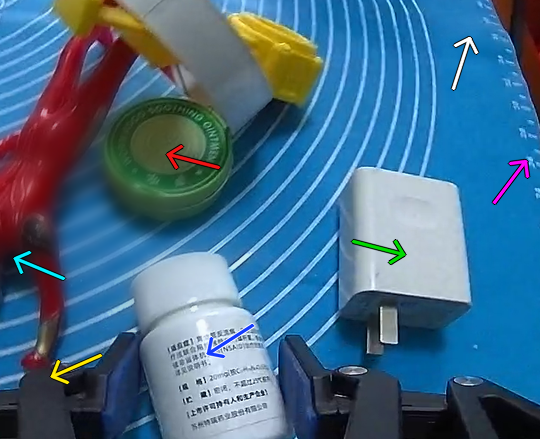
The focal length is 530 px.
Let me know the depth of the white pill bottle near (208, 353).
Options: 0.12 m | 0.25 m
0.12 m
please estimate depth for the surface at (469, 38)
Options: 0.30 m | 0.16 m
0.30 m
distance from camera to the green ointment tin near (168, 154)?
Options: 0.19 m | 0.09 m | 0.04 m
0.19 m
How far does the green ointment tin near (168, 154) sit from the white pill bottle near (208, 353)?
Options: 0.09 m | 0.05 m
0.09 m
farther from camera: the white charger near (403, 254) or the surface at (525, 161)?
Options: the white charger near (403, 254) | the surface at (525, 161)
the surface at (525, 161)
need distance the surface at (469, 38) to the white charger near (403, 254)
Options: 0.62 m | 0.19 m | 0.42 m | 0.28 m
0.19 m
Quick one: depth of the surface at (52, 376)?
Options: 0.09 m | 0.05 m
0.09 m
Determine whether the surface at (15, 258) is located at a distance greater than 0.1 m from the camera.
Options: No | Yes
Yes
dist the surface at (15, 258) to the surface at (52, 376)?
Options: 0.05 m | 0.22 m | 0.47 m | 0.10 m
0.10 m
